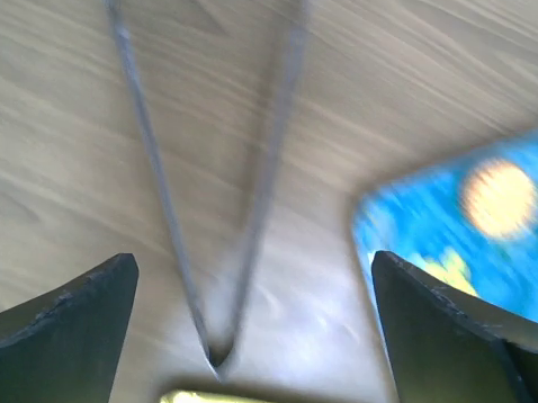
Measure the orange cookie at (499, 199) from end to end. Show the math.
Physical size ≈ 4.5 cm
Endpoints: (474, 225), (525, 174)
Apparent size = sqrt((525 - 474)^2 + (225 - 174)^2) = 72 px
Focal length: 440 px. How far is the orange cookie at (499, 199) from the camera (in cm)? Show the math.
Distance = focal length * physical size / apparent size = 440 * 4.5 / 72 = 27.5 cm
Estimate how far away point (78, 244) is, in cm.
26.4
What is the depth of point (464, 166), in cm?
28.2
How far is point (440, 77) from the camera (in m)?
0.272
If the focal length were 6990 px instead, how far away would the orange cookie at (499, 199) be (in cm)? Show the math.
Distance = focal length * physical size / apparent size = 6990 * 4.5 / 72 = 436.9 cm
